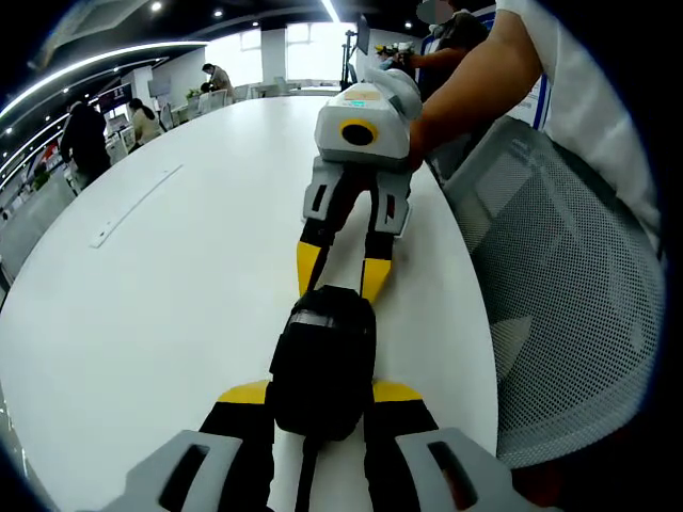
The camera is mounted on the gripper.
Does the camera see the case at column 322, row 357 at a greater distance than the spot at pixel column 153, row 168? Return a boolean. false
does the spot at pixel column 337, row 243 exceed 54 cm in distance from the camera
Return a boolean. false
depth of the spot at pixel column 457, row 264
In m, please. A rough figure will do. Roughly 0.25 m from the viewpoint.
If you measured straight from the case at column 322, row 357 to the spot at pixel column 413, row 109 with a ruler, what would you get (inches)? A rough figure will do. About 7 in apart.
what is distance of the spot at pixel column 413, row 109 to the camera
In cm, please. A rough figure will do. It's about 14 cm away.
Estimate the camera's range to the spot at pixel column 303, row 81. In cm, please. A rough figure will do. I'd estimate 372 cm.
